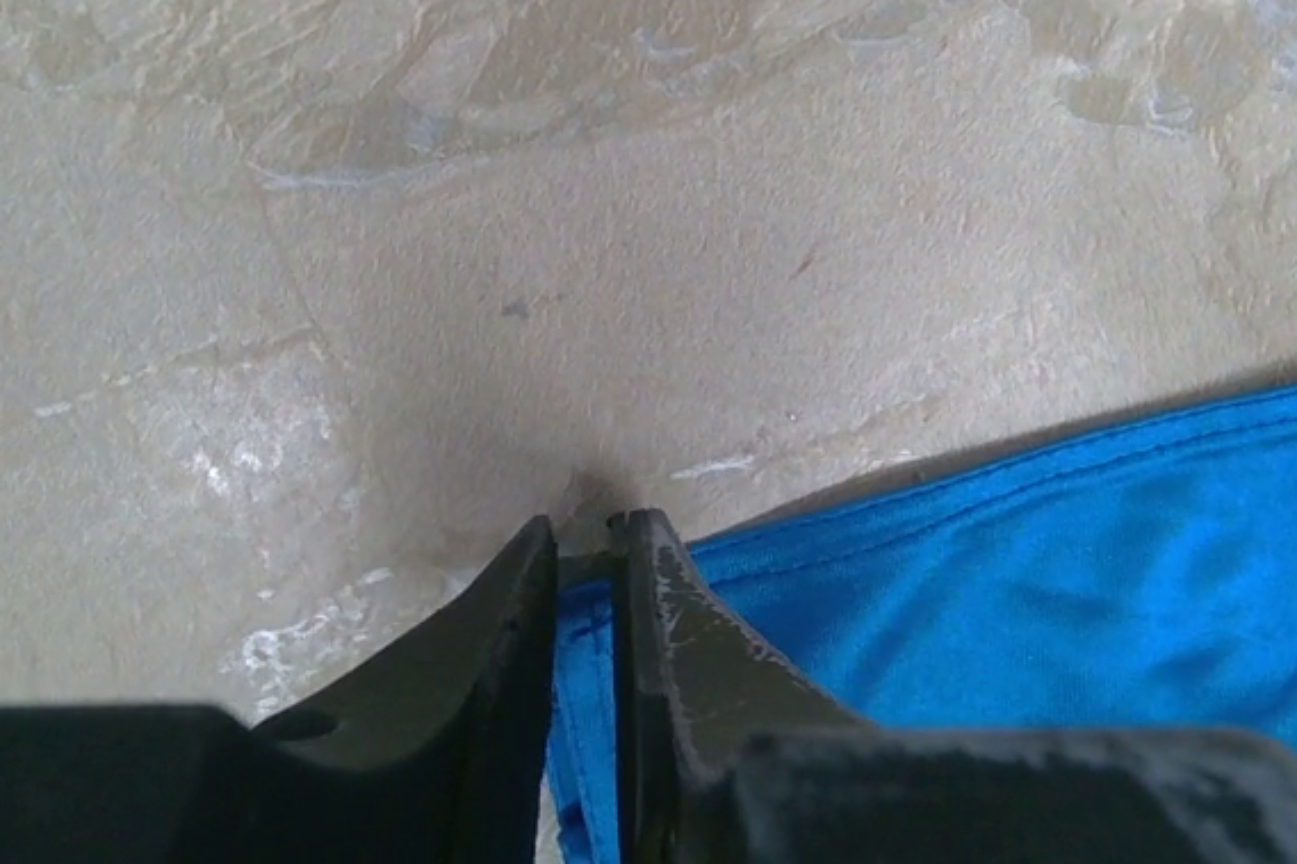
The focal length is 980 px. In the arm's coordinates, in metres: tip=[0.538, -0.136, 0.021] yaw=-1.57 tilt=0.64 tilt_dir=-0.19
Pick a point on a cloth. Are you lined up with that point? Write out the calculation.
Cloth: at (1291, 561)
Going straight down, the gripper lands at: (597, 524)
Gap right in the picture ≈ 0.123 m
Gap up in the picture ≈ -0.013 m
Picture right, in the arm's axes = (cos(yaw), sin(yaw)) = (cos(-1.57), sin(-1.57)) = (0.001, -1.000)
Picture up, in the arm's axes = (-sin(yaw), cos(yaw)) = (1.000, 0.001)
Move = gap right · picture right + gap up · picture up = 0.123 · (0.001, -1.000) + (-0.013) · (1.000, 0.001) = (-0.013, -0.123) m
Target = tip + move = (0.538, -0.136) + (-0.013, -0.123) = (0.525, -0.259) m
Distance to move = √((-0.013)² + (-0.123)²) = 0.124 m
Lined up (within 0.02 m)? 0.124 ≥ 0.02, so no
